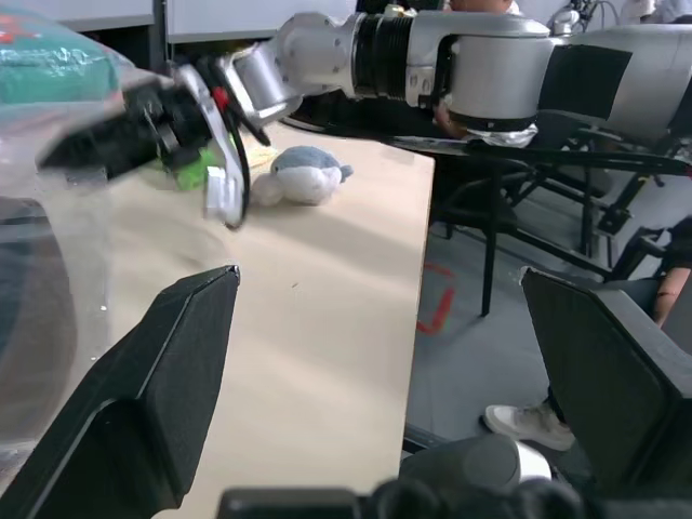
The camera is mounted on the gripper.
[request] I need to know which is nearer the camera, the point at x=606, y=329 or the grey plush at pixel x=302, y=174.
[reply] the point at x=606, y=329
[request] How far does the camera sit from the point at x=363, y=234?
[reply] 49.1 cm
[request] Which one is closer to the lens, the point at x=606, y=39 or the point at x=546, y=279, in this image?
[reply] the point at x=546, y=279
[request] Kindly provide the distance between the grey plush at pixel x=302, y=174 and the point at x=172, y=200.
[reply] 14.4 cm
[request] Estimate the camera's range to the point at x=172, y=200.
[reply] 45.4 cm
